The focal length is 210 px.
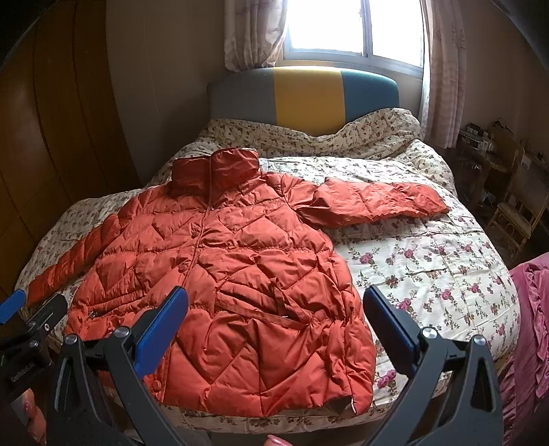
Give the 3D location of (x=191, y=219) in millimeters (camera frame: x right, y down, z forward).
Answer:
(-189, -19, 450)

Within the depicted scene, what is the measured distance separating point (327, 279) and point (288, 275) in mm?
60

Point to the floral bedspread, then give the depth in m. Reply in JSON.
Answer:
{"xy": [428, 261], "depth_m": 0.348}

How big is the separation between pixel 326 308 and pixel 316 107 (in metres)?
1.149

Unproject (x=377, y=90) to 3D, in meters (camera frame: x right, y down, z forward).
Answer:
(0.648, -0.863, 0.983)

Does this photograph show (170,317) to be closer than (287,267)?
Yes

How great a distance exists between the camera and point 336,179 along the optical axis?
1.730 ft

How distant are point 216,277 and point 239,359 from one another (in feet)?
0.413

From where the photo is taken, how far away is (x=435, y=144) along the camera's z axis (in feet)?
3.752

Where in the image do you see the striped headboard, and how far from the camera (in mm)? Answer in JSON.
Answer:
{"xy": [305, 94], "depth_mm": 1021}

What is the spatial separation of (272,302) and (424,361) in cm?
23.2

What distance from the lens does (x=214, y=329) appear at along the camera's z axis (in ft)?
0.762

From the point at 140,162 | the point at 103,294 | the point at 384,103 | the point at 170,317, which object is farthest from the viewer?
the point at 140,162

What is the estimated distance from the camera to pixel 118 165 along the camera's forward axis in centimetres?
136.9

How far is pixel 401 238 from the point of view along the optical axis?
0.412 meters

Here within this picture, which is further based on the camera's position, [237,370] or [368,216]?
[368,216]

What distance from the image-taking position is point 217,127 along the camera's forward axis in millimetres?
1128

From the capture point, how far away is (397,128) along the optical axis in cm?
101.3

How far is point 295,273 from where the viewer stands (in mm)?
307
